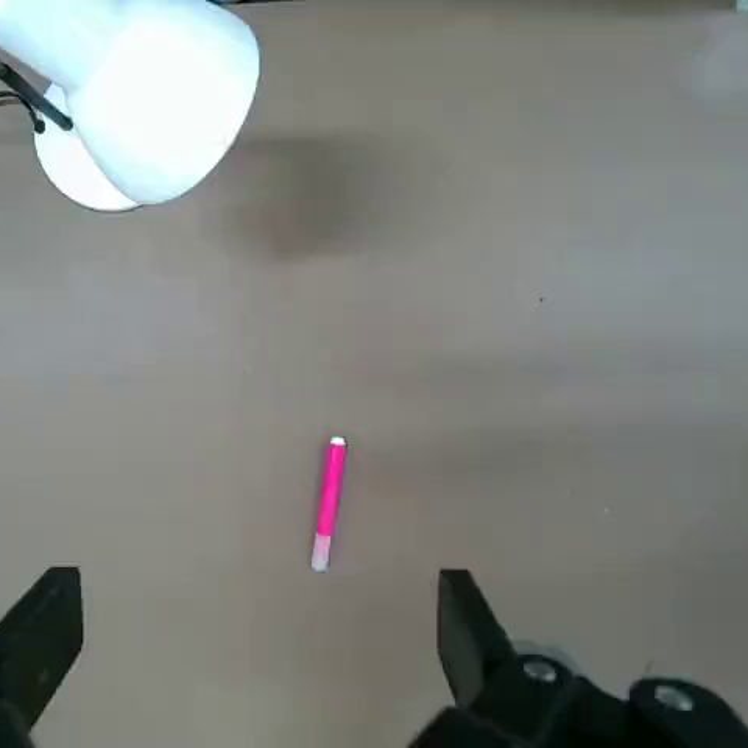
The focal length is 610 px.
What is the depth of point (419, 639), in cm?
61.2
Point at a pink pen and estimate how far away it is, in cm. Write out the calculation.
Position in the image: (328, 502)
Endpoints: (319, 571), (339, 437)
Size in pixels = √((339 - 319)² + (571 - 437)²) = 135 px
Physical size ≈ 13.5 cm
Depth = focal length × physical size / size in pixels = 610 × 13.5 / 135 = 61.0 cm
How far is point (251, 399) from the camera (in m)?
0.593
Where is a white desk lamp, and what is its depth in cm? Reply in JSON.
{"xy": [130, 94], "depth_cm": 29.0}
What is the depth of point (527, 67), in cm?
57.4
